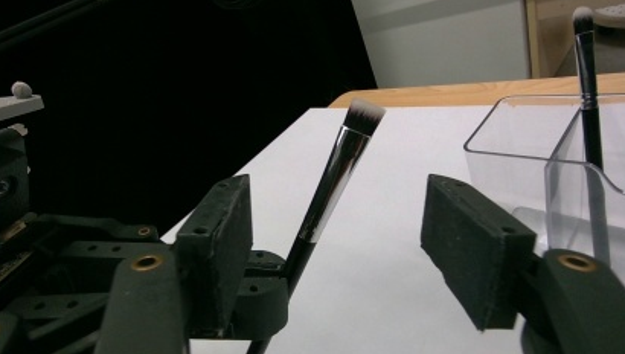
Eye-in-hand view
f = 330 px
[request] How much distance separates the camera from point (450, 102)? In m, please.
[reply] Approximately 0.470 m
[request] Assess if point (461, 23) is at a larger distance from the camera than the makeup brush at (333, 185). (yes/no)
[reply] Yes
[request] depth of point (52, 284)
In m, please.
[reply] Approximately 0.124 m
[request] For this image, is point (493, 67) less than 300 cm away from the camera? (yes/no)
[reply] Yes
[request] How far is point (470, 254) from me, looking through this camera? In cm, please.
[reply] Approximately 7.9 cm
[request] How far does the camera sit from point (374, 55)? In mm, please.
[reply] Approximately 1651 mm
